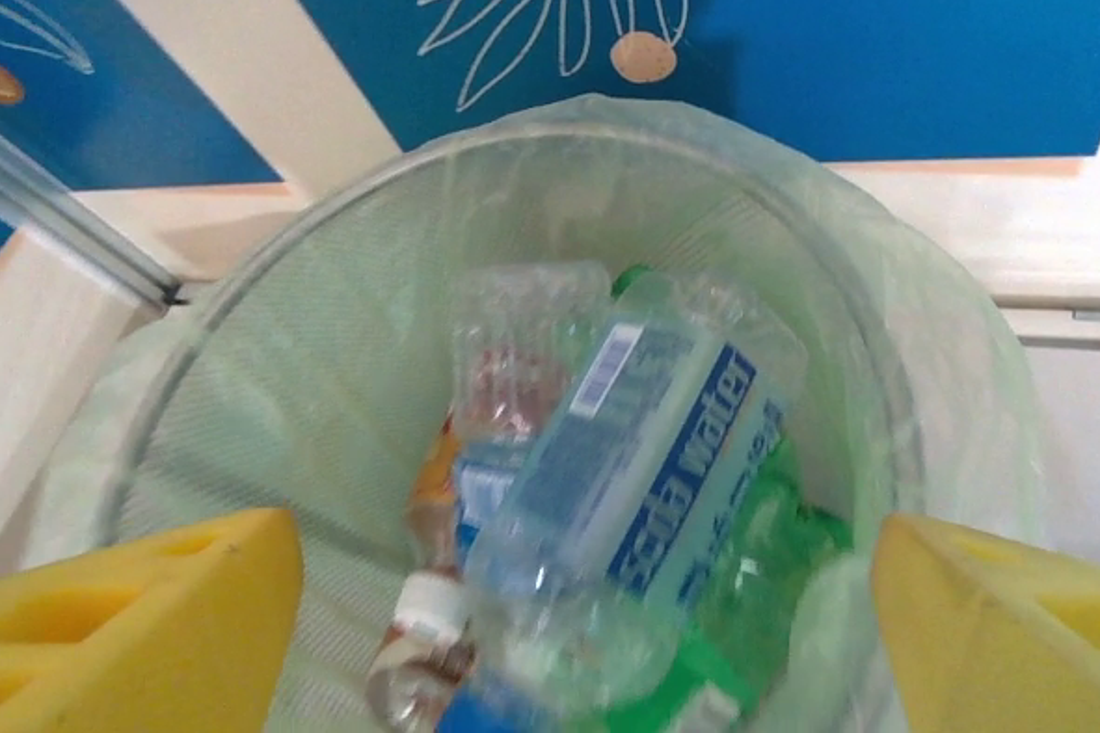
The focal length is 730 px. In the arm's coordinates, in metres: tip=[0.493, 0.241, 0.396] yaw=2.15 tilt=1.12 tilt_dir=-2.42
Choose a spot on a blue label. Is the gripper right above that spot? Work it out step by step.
Blue label: pixel (685, 467)
Where the gripper would land: (732, 701)
Offset right in the image ≈ -0.002 m
Offset up in the image ≈ 0.054 m
Image right, in the arm's axes = (cos(yaw), sin(yaw)) = (cos(2.15), sin(2.15)) = (-0.547, 0.837)
Image up, in the arm's axes = (-sin(yaw), cos(yaw)) = (-0.837, -0.547)
Move = offset right × image right + offset up × image up = -0.002 × (-0.547, 0.837) + 0.054 × (-0.837, -0.547) = (-0.044, -0.031) m
Goal = tip + move = (0.493, 0.241) + (-0.044, -0.031) = (0.449, 0.210) m
Distance to move = √((-0.044)² + (-0.031)²) = 0.054 m
Lined up (within 0.02 m)? 0.054 ≥ 0.02, so no
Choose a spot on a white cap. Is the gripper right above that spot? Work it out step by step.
White cap: pixel (434, 601)
Where the gripper would land: (732, 701)
Offset right in the image ≈ -0.119 m
Offset up in the image ≈ 0.042 m
Image right, in the arm's axes = (cos(yaw), sin(yaw)) = (cos(2.15), sin(2.15)) = (-0.547, 0.837)
Image up, in the arm's axes = (-sin(yaw), cos(yaw)) = (-0.837, -0.547)
Move = offset right × image right + offset up × image up = -0.119 × (-0.547, 0.837) + 0.042 × (-0.837, -0.547) = (0.030, -0.123) m
Goal = tip + move = (0.493, 0.241) + (0.030, -0.123) = (0.523, 0.118) m
Distance to move = √(0.030² + (-0.123)²) = 0.127 m
Lined up (within 0.02 m)? 0.127 ≥ 0.02, so no
